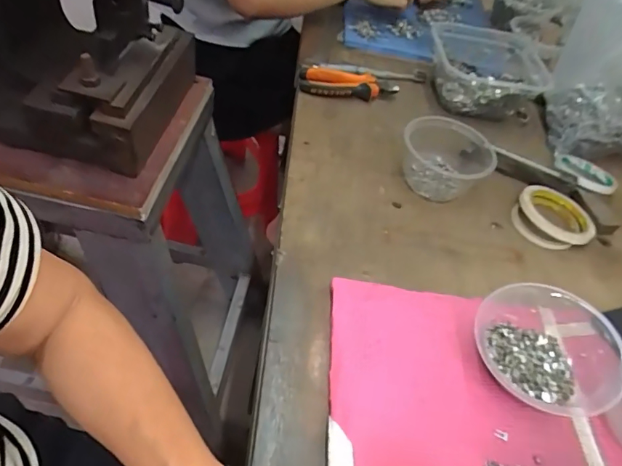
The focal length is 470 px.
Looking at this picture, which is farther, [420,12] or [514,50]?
[420,12]

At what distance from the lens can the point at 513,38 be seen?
0.766m

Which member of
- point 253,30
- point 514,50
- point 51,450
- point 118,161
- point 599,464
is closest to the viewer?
point 599,464

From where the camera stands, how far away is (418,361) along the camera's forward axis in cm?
42.5

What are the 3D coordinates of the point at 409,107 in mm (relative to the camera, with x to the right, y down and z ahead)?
(155, -199, 737)

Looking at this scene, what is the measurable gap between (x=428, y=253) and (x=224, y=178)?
1.513 ft

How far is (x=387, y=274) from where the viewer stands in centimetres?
50.5

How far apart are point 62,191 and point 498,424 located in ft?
1.691

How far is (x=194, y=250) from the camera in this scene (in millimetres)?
1121

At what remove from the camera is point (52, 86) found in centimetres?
51.8

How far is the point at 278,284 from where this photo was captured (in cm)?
47.9

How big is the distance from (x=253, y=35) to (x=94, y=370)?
72.8cm

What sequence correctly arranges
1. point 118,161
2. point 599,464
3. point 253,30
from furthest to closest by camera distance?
point 253,30
point 118,161
point 599,464

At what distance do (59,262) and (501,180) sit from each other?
1.760 ft

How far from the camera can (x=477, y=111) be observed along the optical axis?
71.3 centimetres

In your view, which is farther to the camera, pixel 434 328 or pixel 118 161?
pixel 118 161

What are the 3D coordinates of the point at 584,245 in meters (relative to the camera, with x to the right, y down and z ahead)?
(0.337, 0.016, 0.576)

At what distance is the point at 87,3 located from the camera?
0.576 meters

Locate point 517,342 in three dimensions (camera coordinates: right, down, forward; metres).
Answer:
(0.195, 0.104, 0.441)

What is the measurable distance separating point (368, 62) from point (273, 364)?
54.9cm

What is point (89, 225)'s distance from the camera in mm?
590

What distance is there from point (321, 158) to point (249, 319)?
0.744m

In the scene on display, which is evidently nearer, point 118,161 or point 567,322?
point 567,322
